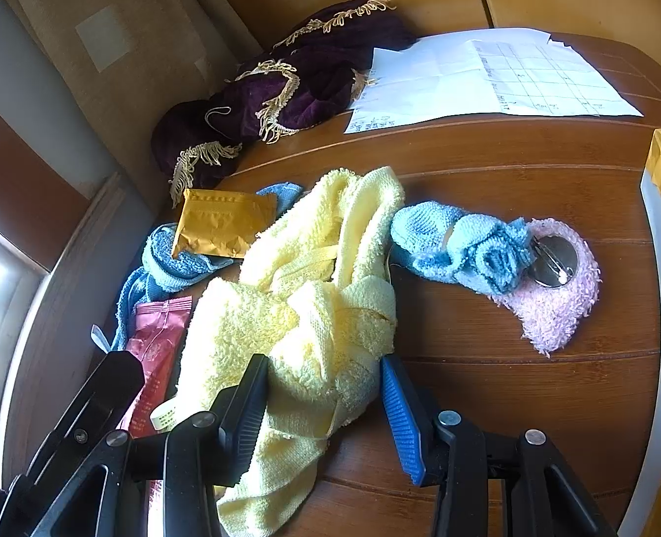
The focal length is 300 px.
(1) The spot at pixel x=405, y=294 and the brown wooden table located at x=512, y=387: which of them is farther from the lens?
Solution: the spot at pixel x=405, y=294
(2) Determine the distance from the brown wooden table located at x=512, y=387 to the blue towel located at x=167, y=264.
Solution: ~234 mm
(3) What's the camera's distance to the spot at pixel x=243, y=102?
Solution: ~322 mm
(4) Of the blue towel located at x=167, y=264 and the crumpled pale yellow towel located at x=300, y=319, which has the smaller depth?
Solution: the crumpled pale yellow towel
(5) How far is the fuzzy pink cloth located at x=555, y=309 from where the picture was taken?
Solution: ~95 mm
